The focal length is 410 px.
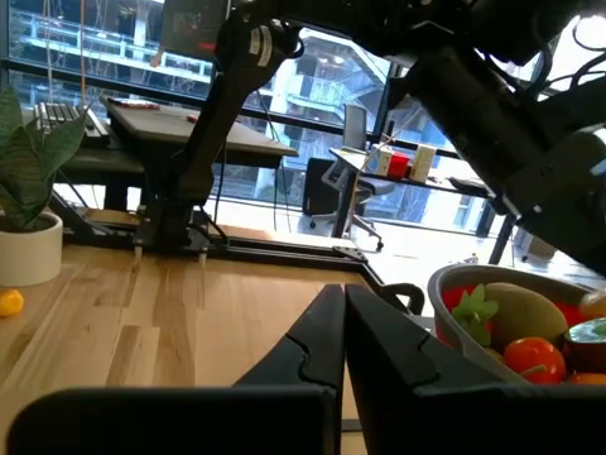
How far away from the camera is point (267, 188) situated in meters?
3.671

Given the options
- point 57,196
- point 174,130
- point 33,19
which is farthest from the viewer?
point 33,19

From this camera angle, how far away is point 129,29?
3.225 m

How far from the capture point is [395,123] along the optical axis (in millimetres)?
3722

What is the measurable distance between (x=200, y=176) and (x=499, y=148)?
1.598ft

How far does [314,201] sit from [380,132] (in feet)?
2.870

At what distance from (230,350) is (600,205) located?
41.2 centimetres

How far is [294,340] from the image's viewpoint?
0.237 ft

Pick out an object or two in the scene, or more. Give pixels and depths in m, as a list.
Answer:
- white pot (18, 247): 0.522 m

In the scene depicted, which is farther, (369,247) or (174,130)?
(369,247)

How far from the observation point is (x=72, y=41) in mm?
3178

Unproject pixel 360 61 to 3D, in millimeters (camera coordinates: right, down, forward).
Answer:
(505, -1457, 3577)

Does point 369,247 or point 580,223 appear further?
point 369,247

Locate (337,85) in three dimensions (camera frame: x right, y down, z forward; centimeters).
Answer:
(30.8, -125.6, 361.1)

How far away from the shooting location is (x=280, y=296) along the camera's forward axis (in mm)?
665

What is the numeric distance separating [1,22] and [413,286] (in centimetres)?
375.3

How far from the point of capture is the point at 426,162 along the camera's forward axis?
2.569m

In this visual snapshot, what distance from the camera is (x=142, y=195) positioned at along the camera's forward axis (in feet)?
3.294
